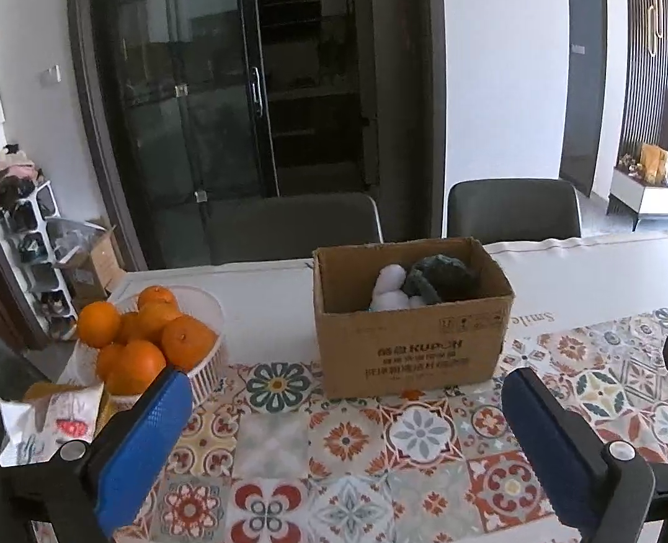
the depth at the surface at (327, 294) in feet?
Its depth is about 1.9 feet.
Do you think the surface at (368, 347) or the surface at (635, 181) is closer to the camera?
Pretty sure it's the surface at (368, 347).
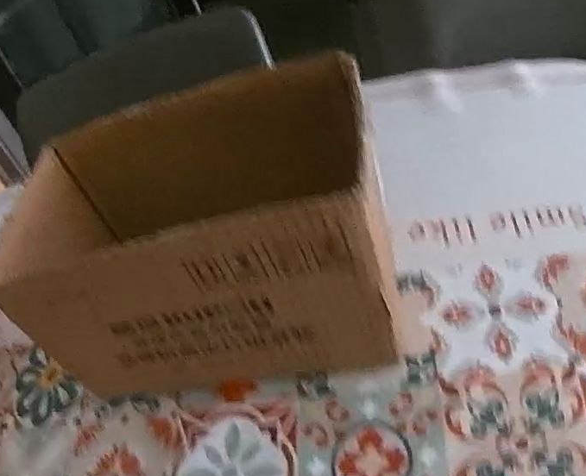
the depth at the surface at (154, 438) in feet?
Its depth is about 1.2 feet.
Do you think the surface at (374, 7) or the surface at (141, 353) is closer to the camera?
Pretty sure it's the surface at (141, 353).
